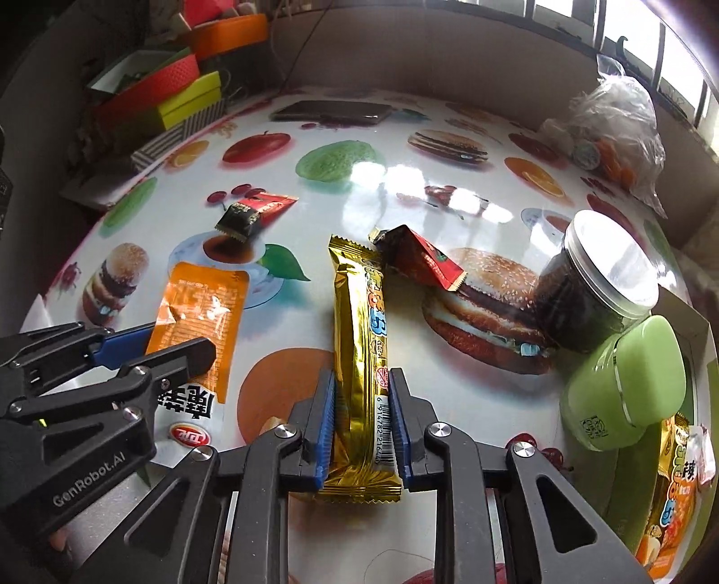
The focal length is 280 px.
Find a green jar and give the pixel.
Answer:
(629, 382)

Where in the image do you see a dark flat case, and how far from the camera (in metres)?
[333, 112], 0.307 metres

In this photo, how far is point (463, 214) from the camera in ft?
0.64

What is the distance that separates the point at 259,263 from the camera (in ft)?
0.57

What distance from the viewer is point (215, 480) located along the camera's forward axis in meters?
0.06

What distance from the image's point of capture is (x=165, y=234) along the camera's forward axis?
0.648ft

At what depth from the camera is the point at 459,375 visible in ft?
0.43

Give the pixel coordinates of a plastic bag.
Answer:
(616, 130)

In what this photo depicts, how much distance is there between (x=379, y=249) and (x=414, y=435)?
0.337 ft

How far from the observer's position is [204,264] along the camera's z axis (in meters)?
0.17

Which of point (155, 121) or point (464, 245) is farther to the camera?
point (155, 121)

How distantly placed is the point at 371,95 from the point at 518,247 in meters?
0.40

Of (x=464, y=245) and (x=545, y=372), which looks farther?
(x=464, y=245)

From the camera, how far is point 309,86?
0.45 m

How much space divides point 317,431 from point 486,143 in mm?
361

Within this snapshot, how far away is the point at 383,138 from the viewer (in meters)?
0.27

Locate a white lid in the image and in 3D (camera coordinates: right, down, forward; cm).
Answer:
[594,287], at (11.2, -0.9, 9.6)

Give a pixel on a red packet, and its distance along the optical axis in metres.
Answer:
[421,258], 0.146 metres

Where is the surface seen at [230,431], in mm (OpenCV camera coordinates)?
(-64, 63, 116)

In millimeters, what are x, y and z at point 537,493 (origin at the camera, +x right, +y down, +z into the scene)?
(44, 46, 46)

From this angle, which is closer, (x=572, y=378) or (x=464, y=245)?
(x=572, y=378)

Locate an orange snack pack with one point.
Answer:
[670, 484]

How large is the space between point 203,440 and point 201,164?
30.8 cm
